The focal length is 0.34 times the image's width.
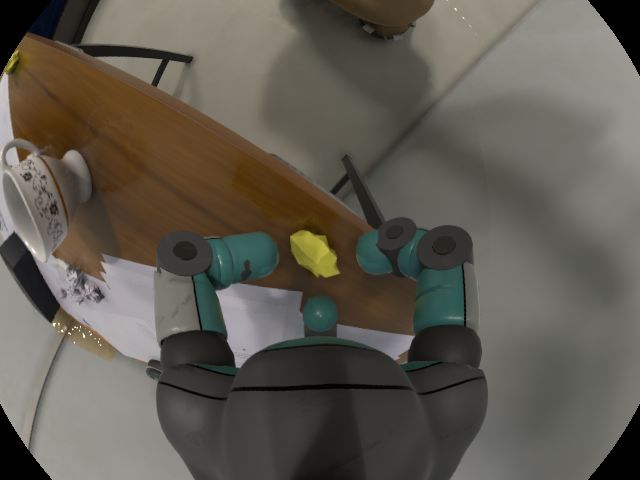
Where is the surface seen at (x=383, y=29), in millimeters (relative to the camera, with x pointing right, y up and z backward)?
(195, 647, -420)

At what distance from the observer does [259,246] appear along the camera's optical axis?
0.308 ft

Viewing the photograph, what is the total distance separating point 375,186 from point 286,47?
62.7 cm

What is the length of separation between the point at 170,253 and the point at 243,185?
0.195ft

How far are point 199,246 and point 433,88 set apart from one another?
96.5 centimetres

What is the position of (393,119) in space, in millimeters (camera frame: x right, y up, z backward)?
(289, 473, -727)

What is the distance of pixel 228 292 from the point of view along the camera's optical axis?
0.539 feet

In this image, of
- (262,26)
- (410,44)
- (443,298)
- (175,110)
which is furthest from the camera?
(410,44)

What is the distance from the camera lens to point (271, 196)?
116 millimetres

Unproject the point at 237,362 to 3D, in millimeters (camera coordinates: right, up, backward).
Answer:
(-117, -174, -258)

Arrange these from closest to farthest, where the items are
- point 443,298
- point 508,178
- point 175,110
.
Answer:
1. point 443,298
2. point 175,110
3. point 508,178

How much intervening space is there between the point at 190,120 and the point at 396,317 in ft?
0.739

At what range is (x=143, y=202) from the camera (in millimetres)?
112

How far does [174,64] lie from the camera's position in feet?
1.722

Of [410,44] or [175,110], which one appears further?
[410,44]

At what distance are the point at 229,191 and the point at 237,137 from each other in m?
0.031

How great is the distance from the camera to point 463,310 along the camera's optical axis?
0.171 feet

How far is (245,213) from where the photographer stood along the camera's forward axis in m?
0.122

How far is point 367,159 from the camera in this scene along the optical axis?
2.727 ft

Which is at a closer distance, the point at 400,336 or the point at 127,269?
the point at 127,269

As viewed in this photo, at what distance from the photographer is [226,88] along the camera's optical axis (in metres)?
0.630

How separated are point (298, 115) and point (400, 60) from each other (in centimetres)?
45.8

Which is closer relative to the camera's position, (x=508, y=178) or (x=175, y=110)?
(x=175, y=110)
